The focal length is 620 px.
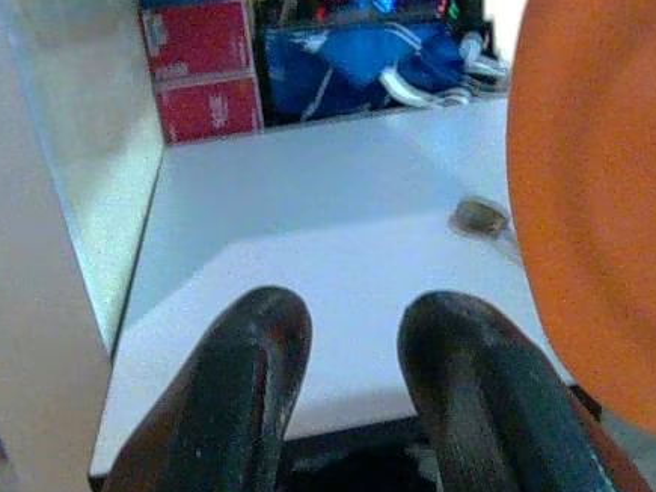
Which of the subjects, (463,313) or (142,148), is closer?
(463,313)

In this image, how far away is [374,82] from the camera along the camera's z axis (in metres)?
1.04

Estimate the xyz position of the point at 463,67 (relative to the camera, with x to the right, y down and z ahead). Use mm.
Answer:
(250, -330, 1146)

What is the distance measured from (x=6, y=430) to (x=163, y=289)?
154 millimetres

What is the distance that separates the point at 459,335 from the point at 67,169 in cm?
37.3

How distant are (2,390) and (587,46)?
0.41m

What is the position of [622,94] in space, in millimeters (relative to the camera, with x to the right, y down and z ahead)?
(122, -63, 259)

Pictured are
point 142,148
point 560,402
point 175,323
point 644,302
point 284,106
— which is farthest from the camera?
point 284,106

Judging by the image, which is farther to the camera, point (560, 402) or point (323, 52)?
point (323, 52)

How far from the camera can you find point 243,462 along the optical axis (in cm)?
6.1

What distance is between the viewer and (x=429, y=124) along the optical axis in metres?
0.88

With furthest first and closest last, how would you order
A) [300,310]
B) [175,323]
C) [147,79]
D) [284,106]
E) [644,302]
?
[284,106] → [147,79] → [175,323] → [644,302] → [300,310]

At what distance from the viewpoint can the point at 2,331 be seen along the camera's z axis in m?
0.39

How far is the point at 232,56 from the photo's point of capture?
3.023 feet

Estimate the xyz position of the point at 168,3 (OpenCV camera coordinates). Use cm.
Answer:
(-23.6, -35.7, 89.9)

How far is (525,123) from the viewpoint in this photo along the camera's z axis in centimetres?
28.8

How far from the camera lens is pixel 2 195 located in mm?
358

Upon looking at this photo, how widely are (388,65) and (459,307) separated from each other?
3.346 feet

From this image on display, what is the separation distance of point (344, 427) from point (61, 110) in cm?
27.9

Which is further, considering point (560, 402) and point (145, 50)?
point (145, 50)

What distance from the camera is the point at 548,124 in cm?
28.2

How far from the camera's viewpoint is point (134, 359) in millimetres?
397

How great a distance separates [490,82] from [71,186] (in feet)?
2.99
